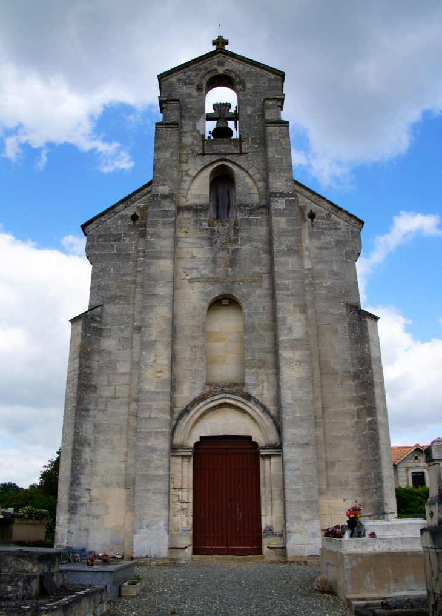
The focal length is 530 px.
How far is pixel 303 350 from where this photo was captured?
12219mm

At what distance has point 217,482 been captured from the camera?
12.0 metres

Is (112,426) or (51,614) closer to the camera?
(51,614)

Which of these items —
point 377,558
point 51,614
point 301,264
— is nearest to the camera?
point 51,614

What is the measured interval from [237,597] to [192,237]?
28.8ft

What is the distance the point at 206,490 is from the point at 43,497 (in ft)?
77.6

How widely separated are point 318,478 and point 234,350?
3556 mm

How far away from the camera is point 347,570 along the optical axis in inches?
273

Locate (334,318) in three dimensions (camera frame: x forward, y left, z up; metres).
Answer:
(13.23, -2.83, -0.26)

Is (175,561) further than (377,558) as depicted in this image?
Yes

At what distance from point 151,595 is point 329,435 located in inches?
234

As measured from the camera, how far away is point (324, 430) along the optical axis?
12.3m

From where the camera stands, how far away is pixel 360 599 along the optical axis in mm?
6715

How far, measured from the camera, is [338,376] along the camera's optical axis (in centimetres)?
1270

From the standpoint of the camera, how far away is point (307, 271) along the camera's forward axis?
13.7 metres

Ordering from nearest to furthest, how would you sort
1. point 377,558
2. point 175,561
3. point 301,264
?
point 377,558 < point 175,561 < point 301,264

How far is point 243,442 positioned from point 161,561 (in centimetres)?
309

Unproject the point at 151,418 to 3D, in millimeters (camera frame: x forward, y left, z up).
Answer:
(11688, 1538, -2424)

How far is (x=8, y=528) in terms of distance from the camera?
11453mm

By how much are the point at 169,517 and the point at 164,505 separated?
0.58 metres

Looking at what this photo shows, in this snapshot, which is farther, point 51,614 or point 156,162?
point 156,162

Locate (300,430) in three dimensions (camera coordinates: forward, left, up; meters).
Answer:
(11.61, -1.74, -2.69)

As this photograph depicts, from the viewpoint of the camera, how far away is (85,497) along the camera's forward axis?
1169 centimetres
